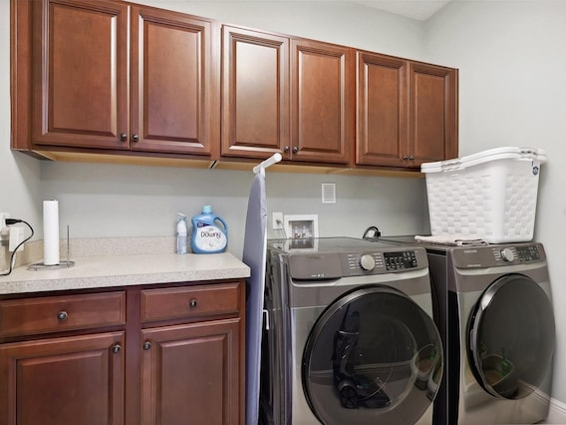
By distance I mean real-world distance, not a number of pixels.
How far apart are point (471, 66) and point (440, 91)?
27cm

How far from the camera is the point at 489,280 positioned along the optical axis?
1563 mm

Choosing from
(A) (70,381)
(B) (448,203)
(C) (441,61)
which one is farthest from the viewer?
(C) (441,61)

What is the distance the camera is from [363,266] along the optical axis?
1.39 m

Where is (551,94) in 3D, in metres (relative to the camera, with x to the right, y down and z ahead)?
(1.48, -0.65, 1.74)

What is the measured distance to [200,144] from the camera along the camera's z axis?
1.66 m

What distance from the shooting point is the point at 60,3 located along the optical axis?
144cm

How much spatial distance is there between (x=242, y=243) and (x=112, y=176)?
0.89 metres

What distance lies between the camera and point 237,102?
1719 millimetres

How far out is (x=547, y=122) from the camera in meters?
1.76

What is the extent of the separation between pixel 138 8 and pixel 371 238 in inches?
75.5

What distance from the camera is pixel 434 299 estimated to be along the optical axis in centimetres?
164

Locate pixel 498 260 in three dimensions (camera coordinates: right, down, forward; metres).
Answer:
(1.09, 0.24, 1.60)

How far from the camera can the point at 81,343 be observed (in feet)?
3.97

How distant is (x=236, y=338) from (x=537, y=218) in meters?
1.80

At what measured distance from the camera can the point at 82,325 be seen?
121cm

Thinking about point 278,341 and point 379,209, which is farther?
point 379,209

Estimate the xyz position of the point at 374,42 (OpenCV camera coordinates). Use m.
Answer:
(0.71, -1.32, 2.45)

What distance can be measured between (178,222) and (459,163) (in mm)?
1714

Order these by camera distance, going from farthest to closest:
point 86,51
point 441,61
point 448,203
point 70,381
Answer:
point 441,61, point 448,203, point 86,51, point 70,381

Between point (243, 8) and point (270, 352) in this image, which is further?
point (243, 8)

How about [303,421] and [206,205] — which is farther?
[206,205]

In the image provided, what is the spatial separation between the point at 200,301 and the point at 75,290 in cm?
48
